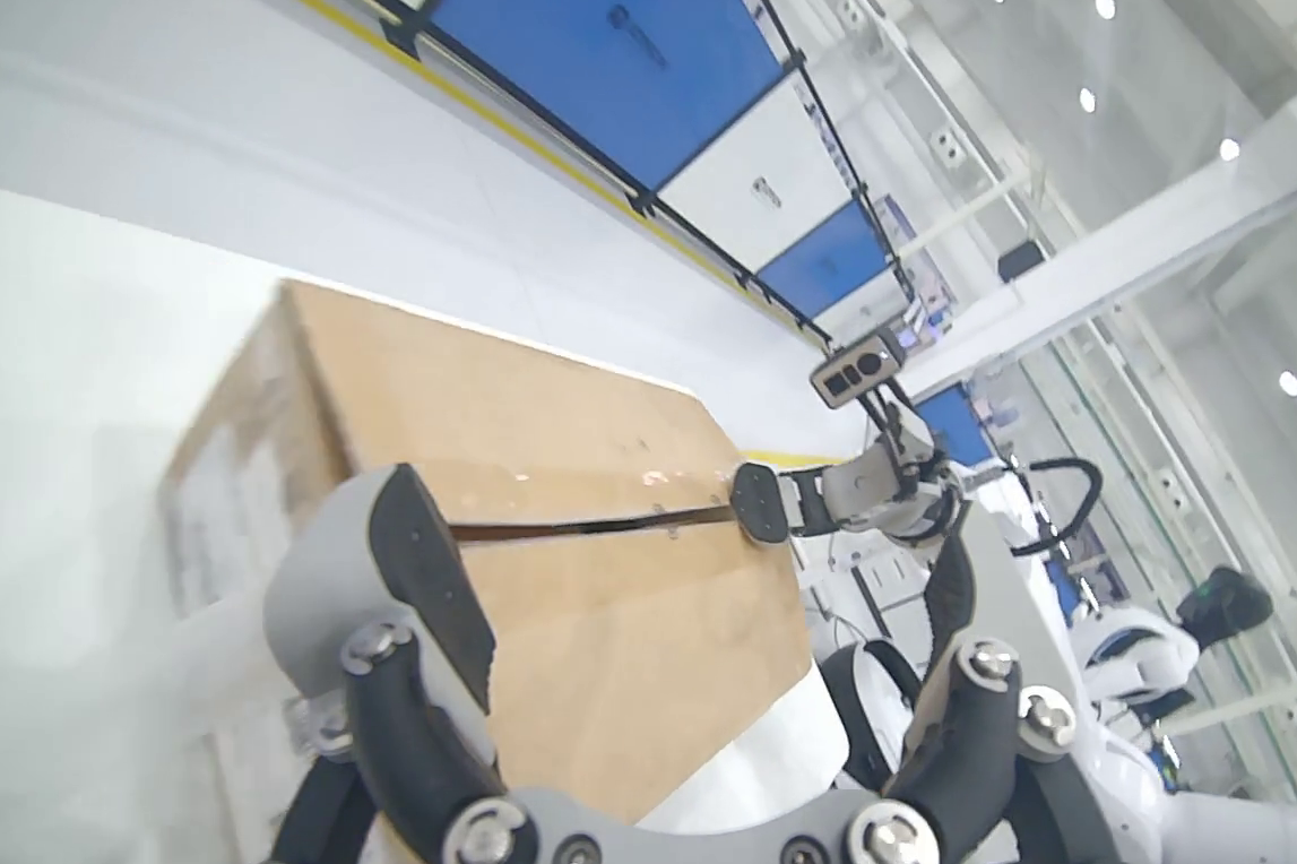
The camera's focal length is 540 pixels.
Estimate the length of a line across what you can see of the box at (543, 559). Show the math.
Physical size ≈ 35.1 cm
Edges: (216, 385), (788, 689)
Size in the image = √((788 − 216)² + (689 − 385)²) = 648 px
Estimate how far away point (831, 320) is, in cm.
582.5
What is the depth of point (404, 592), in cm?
8.5
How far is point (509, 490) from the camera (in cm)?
23.5
